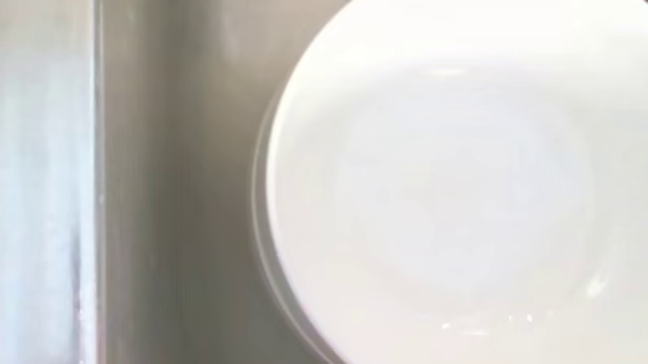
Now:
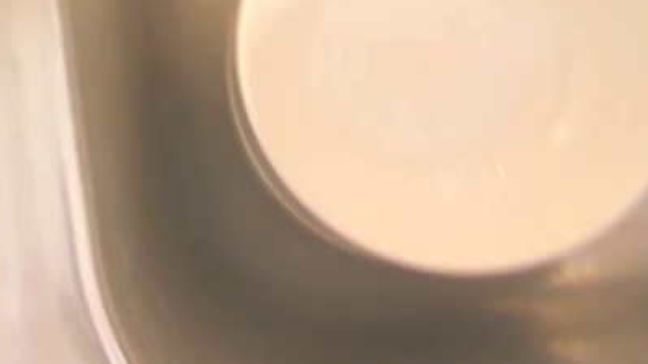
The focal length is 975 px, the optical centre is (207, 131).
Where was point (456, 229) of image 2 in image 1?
out of view
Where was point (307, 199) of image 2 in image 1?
[323, 323]
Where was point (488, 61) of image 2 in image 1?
[527, 199]
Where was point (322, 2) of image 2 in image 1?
[361, 116]
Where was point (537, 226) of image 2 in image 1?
out of view
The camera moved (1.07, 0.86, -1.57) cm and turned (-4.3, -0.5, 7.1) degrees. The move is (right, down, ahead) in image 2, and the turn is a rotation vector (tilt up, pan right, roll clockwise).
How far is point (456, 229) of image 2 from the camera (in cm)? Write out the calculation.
Same point in image 1: out of view, so can't triangulate
Depth by eye ≈ 31.8 cm
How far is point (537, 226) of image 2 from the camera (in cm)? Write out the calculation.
Same point in image 1: out of view, so can't triangulate
Depth by eye ≈ 31.6 cm
